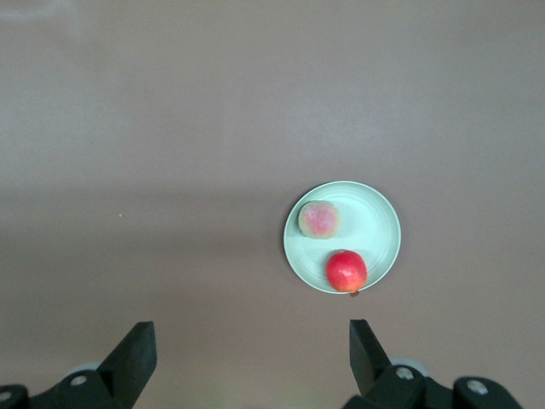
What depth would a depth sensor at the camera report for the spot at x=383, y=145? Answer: 63.0 centimeters
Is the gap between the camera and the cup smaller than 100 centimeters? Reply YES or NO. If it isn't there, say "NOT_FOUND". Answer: NOT_FOUND
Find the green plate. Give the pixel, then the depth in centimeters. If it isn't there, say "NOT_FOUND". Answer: x=375, y=217, 64.5 centimeters
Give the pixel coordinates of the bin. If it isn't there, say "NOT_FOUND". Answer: NOT_FOUND
